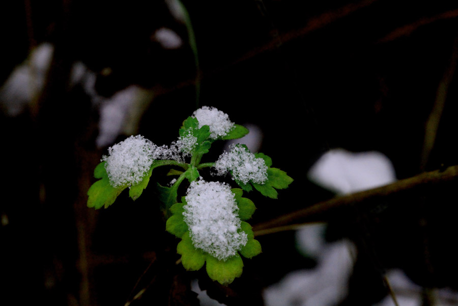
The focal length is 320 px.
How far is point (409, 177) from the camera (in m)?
0.118
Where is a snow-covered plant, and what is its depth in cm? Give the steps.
Location: (202, 198)
Endpoints: (115, 145), (260, 244)
Apparent size = √((260 - 115)² + (244 - 145)²) = 176 px
Real size ≈ 4.7 cm
Depth = focal length × real size / apparent size = 320 × 4.7 / 176 = 8.5 cm
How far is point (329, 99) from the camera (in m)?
0.123
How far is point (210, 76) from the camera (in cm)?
12.2
